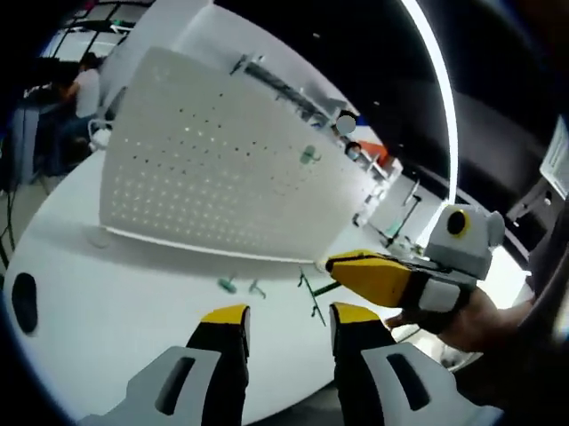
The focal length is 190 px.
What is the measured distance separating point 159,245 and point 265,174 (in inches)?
11.26

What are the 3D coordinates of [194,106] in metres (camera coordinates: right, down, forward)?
(-0.154, -0.184, 0.247)

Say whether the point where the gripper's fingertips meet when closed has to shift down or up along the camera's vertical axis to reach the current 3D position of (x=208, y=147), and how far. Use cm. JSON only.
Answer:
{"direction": "up", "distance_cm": 17.4}

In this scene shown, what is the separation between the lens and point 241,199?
0.398 metres

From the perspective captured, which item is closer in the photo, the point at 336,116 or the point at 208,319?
the point at 208,319

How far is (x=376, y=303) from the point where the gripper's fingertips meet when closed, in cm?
6.3

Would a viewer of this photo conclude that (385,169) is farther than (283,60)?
Yes

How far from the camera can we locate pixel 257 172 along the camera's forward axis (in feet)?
1.246

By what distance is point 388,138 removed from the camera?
359.6 centimetres

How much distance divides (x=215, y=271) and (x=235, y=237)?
0.098 metres

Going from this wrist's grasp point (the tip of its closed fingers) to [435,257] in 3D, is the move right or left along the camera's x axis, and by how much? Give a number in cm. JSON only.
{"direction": "right", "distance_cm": 15.0}

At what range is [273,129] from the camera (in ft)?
1.117

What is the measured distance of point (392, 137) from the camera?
343.0 cm

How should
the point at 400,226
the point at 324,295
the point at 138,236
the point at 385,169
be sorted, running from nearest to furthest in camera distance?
the point at 138,236 < the point at 324,295 < the point at 400,226 < the point at 385,169

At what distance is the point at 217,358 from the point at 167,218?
1.184 ft

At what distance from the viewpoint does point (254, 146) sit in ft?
1.133

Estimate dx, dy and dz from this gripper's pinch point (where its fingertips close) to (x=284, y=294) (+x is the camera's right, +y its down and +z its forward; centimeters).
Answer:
(-0.6, 14.8, 33.1)

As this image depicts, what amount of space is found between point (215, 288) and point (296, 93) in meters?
2.608

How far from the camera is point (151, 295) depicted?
24.3cm

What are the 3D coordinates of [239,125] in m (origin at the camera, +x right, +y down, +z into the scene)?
(-0.086, -0.165, 0.306)

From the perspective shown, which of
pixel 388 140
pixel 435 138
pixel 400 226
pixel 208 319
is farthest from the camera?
pixel 388 140

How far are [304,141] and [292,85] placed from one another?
221.4cm

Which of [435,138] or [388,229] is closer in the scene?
[388,229]

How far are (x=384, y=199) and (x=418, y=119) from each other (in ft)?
9.499

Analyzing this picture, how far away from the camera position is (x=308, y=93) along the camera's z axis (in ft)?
8.683

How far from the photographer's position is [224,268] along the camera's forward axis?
16.53 inches

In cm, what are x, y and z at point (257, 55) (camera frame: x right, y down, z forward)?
(-34.3, -185.0, 155.8)
